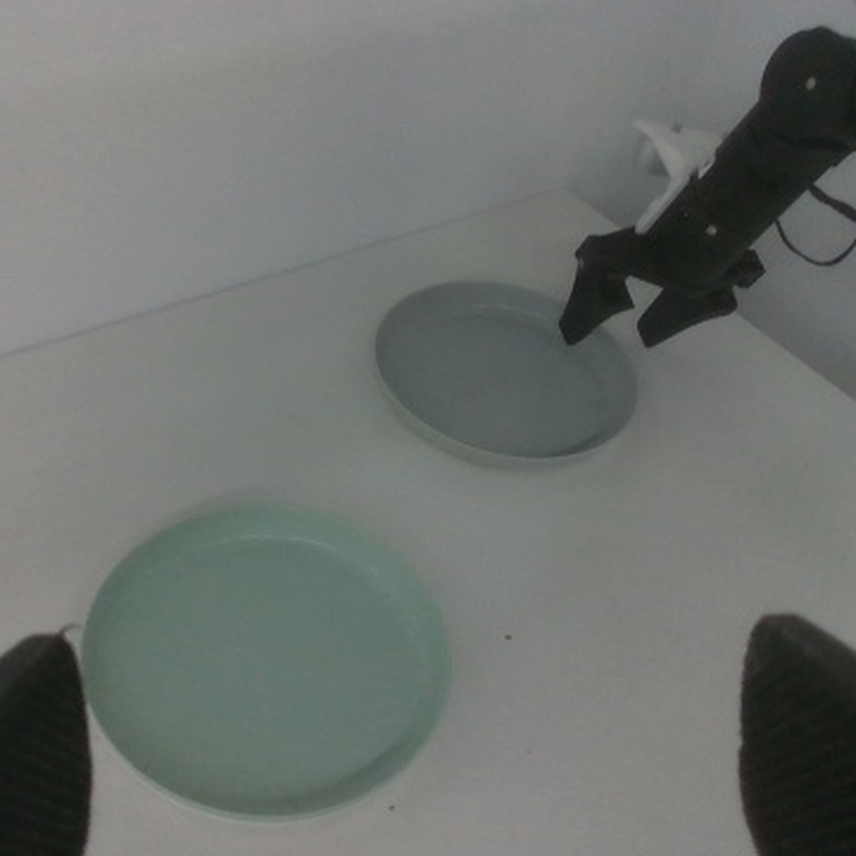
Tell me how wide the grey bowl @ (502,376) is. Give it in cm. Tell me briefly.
Best guess: 17.8 cm.
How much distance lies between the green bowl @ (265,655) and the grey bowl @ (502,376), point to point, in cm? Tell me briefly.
Somewhere around 27.3 cm.
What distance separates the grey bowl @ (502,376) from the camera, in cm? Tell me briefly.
Approximately 73.6 cm.
